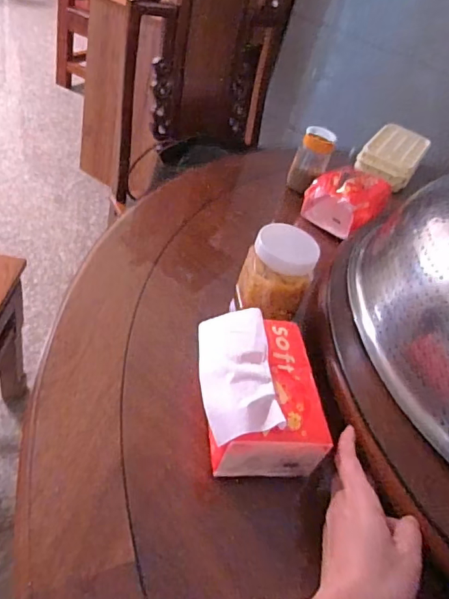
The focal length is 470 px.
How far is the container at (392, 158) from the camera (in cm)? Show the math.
Edge pixels: (425, 137), (392, 192)
Actual size ≈ 12.6 cm
Apparent size = √((425 - 392)² + (192 - 137)²) = 64 px
Depth = focal length · actual size / apparent size = 470 · 12.6 / 64 = 92.5 cm
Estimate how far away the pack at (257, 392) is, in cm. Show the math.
Edge pixels: (258, 308), (258, 477)
Actual size ≈ 15.3 cm
Apparent size = 477 - 308 = 169 px
Depth = focal length · actual size / apparent size = 470 · 15.3 / 169 = 42.6 cm
